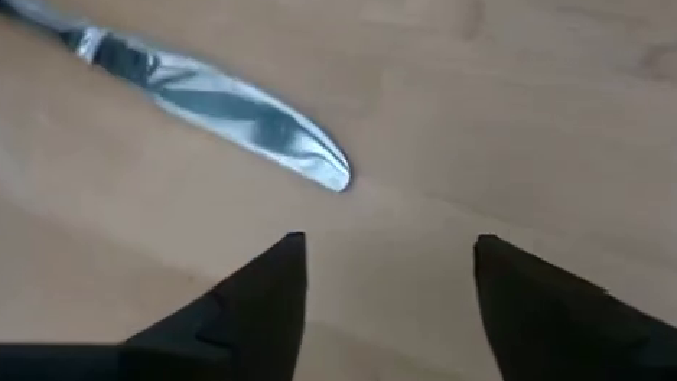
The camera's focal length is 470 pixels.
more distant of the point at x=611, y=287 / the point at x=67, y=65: The point at x=67, y=65
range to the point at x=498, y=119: 0.128 m
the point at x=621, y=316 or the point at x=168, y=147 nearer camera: The point at x=621, y=316
